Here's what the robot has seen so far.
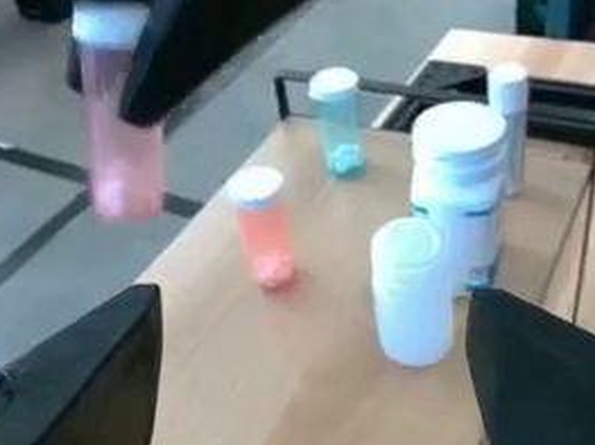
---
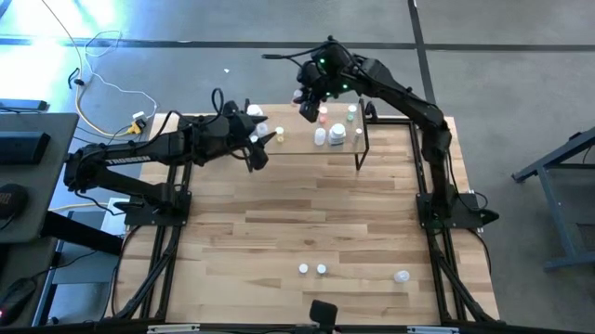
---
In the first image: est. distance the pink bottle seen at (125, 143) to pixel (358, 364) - 16.4 centimeters
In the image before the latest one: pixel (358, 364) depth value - 33.1 centimeters
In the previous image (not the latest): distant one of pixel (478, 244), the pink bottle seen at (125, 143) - pixel (478, 244)
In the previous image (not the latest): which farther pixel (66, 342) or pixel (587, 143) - pixel (587, 143)
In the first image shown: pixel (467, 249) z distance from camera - 32.6 centimeters
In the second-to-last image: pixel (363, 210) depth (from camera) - 40.8 centimeters
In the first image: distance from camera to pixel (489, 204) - 31.7 centimeters
